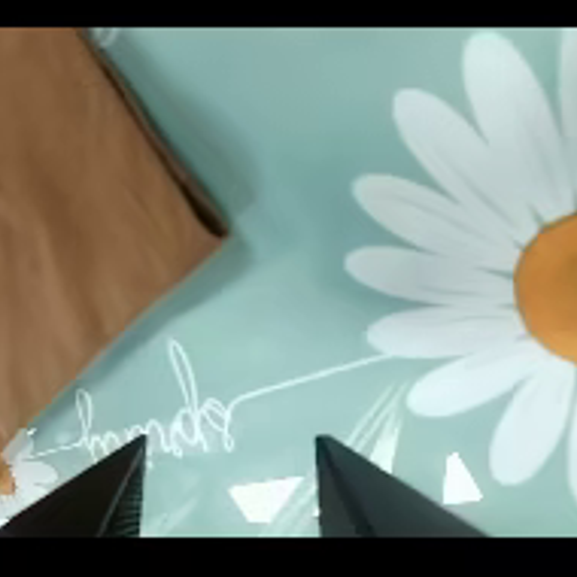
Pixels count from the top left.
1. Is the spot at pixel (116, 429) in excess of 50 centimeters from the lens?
No.
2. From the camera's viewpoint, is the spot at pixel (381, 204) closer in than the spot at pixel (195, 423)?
Yes.
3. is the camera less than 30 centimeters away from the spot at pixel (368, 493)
Yes.
